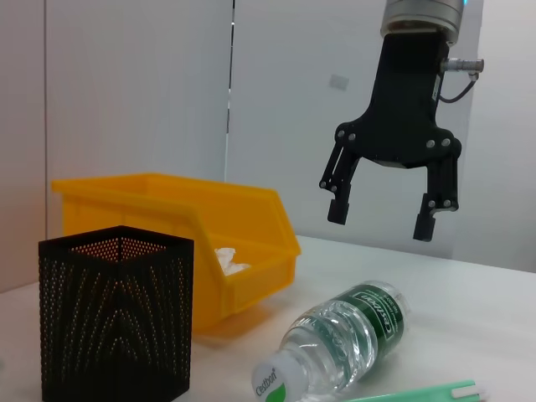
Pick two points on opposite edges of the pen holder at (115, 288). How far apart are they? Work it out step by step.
Actual span ≈ 9.6 cm
Edges: (40, 314), (191, 314)
Span in pixels = 191 − 40 = 151 px
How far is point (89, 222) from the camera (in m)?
0.50
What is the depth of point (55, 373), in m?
0.33
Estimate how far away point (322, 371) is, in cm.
34.1
